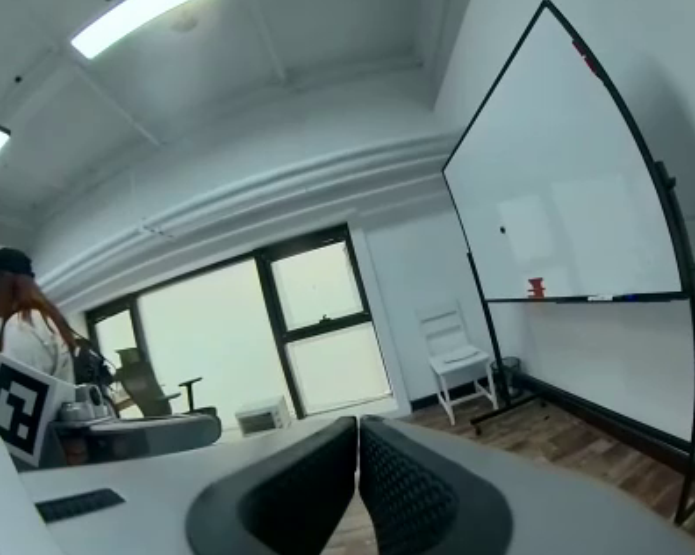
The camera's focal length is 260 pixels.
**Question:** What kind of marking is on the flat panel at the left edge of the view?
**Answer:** A black-and-white square marker pattern

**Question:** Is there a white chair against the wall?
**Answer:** Yes, a white chair stands against the wall.

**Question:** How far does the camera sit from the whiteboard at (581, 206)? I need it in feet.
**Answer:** 2.2 feet.

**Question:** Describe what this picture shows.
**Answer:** A tilted wide-angle view past dark gripper fingers shows a white room with a large whiteboard, a white chair, windows, and a person with reddish hair at the left edge.

